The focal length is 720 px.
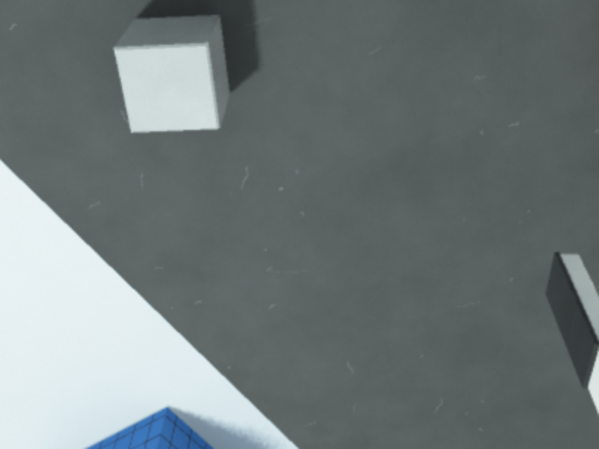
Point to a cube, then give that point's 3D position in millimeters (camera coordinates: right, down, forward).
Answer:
[173,73], at (-57, -68, 324)

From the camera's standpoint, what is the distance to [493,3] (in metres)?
0.343

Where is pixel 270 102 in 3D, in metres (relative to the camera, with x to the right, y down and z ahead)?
(-0.015, -0.064, 0.376)

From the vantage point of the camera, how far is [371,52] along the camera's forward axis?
1.177ft

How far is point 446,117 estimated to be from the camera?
37.7 cm

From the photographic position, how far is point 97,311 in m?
1.299

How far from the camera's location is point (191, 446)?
4.689 ft

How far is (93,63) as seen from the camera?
0.367m

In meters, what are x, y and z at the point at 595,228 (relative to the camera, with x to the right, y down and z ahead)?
(0.171, 0.003, 0.414)

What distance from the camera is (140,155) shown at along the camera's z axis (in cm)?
39.6

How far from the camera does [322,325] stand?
46.1cm
